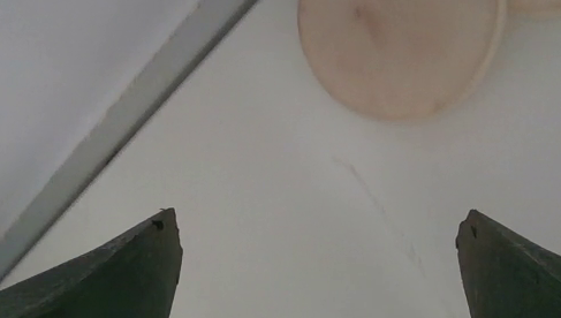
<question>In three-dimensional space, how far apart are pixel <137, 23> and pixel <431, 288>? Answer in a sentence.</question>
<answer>The segment joining pixel <137, 23> and pixel <431, 288> has a length of 19.0 cm.</answer>
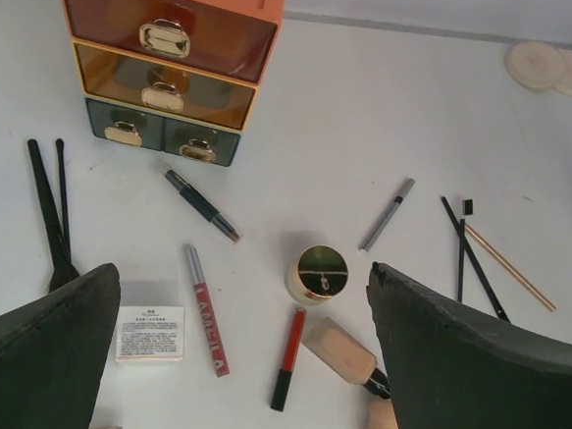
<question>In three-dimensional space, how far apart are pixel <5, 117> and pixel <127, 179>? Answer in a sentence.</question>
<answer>The segment joining pixel <5, 117> and pixel <127, 179> has a length of 15.4 cm.</answer>
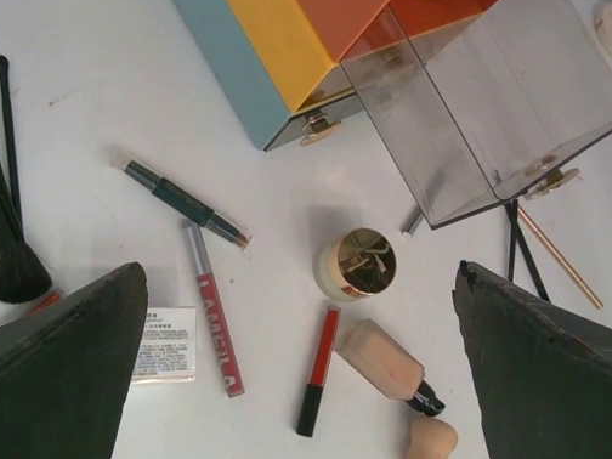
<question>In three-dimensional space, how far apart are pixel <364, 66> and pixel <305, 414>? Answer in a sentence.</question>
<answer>The segment joining pixel <364, 66> and pixel <305, 414> has a length of 26.1 cm.</answer>
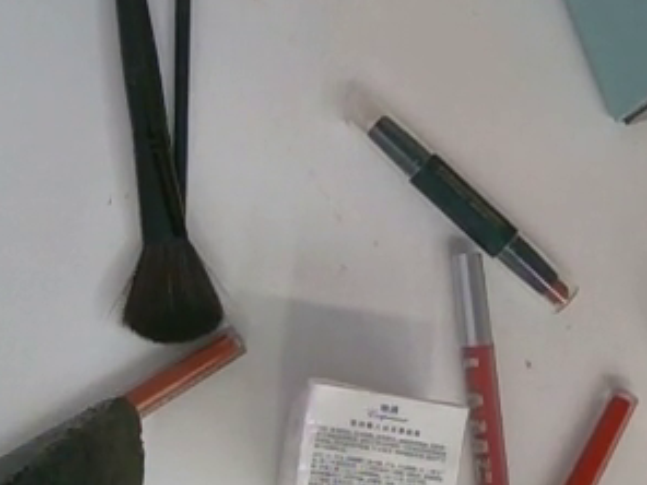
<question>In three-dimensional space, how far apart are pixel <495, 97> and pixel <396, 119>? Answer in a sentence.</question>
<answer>The segment joining pixel <495, 97> and pixel <396, 119> has a length of 4.7 cm.</answer>
